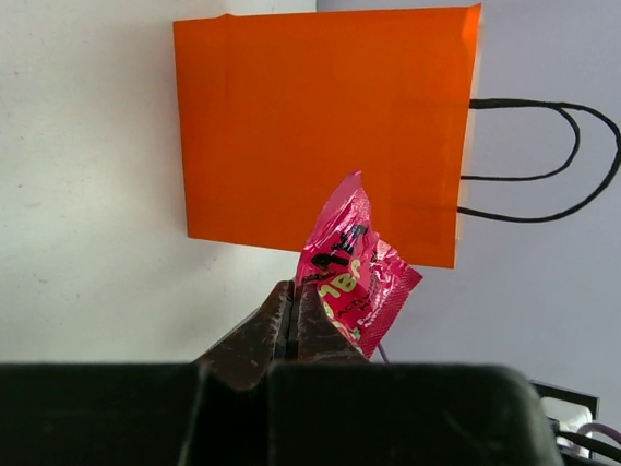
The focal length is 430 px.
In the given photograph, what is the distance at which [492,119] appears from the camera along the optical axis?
71.5cm

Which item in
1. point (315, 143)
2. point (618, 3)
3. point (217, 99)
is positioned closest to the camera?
point (315, 143)

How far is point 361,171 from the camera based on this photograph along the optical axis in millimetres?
349

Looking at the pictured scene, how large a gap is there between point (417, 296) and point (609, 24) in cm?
53.2

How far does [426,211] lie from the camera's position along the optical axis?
33.3cm

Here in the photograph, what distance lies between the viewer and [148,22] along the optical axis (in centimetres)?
36.8

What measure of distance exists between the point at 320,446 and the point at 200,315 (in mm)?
480

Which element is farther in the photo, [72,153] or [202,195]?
[202,195]

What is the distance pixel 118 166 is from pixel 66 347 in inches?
5.81

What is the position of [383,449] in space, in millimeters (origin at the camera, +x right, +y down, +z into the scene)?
(5, 15, 30)

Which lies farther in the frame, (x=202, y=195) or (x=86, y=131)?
(x=202, y=195)

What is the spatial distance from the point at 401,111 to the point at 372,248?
0.596 feet

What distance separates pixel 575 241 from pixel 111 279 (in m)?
0.709

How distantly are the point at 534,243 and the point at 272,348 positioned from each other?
76.1 centimetres

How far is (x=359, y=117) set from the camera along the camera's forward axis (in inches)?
13.41

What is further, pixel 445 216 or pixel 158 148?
pixel 158 148

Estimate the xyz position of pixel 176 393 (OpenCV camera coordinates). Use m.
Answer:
(-0.011, 0.013, 0.034)

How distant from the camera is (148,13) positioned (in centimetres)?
36.7

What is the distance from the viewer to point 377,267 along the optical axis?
7.08 inches

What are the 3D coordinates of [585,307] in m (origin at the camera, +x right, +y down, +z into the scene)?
(0.476, 0.128, 0.729)

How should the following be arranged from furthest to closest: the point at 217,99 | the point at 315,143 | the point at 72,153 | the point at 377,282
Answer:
the point at 217,99 → the point at 315,143 → the point at 72,153 → the point at 377,282

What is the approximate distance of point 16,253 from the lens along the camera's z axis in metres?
0.279

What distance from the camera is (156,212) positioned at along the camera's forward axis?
0.401 m
